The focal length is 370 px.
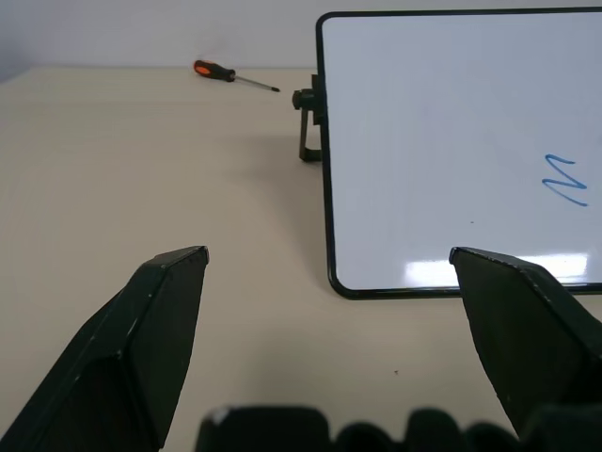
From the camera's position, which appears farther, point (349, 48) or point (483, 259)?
point (349, 48)

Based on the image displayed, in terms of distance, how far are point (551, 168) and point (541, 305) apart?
0.202 metres

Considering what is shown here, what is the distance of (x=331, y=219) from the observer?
219 mm

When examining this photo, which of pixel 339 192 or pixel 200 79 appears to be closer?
pixel 339 192

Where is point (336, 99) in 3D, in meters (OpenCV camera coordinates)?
(0.023, -0.084, 0.241)

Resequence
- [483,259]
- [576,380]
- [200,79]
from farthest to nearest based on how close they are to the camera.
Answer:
1. [200,79]
2. [483,259]
3. [576,380]

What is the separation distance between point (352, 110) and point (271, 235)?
0.102 metres

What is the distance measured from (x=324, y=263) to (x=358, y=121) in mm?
94

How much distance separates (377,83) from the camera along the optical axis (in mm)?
245

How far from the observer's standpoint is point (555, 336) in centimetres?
6.4

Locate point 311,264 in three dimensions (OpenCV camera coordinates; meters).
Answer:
(0.007, 0.024, 0.243)

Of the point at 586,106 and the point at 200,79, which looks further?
the point at 200,79

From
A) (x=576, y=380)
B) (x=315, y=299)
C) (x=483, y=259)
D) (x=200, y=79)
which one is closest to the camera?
(x=576, y=380)

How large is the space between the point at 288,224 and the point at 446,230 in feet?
0.367

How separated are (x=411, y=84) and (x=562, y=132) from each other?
102 mm

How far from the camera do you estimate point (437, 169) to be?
0.745 feet

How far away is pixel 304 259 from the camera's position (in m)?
0.247

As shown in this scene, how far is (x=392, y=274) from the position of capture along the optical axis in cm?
21.0

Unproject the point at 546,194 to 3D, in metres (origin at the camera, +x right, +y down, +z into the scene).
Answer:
(0.150, -0.020, 0.222)

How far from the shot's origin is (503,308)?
78mm

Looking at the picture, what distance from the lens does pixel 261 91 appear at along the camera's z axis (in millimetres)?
505

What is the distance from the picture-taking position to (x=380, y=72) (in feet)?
0.809

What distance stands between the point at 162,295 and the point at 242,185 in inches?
9.84
